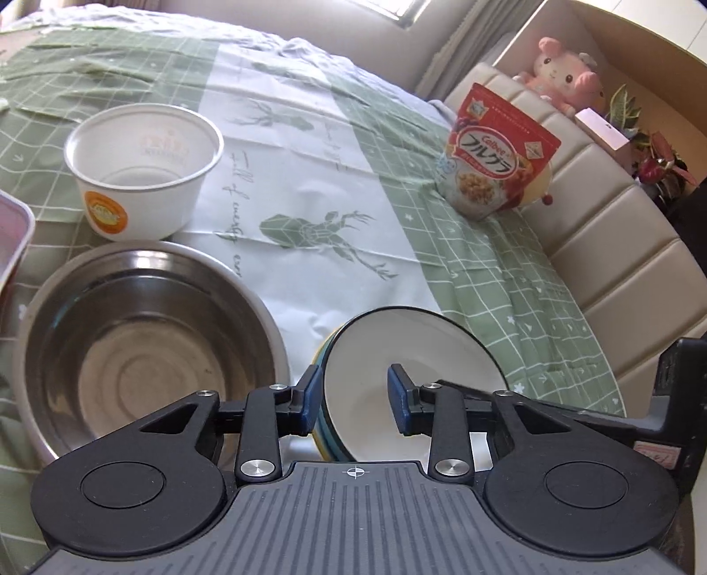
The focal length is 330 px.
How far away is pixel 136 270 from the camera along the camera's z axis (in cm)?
19.7

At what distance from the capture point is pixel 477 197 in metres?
0.615

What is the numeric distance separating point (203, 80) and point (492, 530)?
0.708m

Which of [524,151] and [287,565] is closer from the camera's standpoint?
[287,565]

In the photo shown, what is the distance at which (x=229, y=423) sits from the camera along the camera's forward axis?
0.089 m

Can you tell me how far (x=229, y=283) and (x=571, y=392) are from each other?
529mm

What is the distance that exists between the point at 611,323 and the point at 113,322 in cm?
88.9

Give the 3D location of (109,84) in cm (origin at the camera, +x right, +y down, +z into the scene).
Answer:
(-40.7, -34.6, 35.3)

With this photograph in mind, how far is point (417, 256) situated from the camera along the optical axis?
0.447m

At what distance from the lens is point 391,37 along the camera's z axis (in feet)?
5.462

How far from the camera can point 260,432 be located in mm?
75

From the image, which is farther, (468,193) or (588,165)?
(588,165)

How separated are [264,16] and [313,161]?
1809mm

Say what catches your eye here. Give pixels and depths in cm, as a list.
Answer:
- cloth [309, 186]: 42.6 cm

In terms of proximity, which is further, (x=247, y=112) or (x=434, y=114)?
(x=434, y=114)

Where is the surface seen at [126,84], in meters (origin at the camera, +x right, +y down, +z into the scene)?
(-0.383, -0.350, 0.374)

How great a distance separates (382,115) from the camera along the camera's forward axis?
78.8 cm

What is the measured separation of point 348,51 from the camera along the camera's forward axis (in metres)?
1.716
